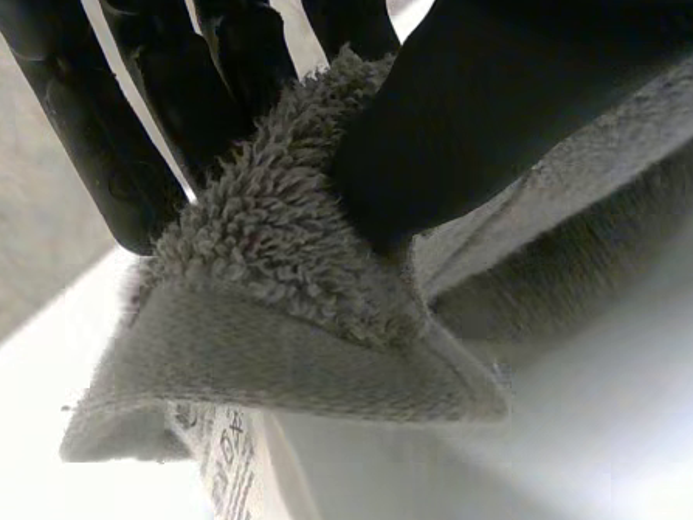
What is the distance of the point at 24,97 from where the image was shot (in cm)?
58.9

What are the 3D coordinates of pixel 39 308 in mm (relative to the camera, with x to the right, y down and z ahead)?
(-326, 51, 630)

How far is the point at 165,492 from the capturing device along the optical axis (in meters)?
0.358

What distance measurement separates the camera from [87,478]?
0.397 m

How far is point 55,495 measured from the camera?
399 millimetres

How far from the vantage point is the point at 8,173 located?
1.948 feet

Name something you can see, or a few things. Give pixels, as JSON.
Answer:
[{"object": "white label", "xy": [237, 489]}, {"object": "towel", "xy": [284, 287]}]

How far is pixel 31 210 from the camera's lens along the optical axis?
2.006ft

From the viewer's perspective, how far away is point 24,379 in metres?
0.539

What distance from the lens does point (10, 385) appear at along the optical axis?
0.541 meters
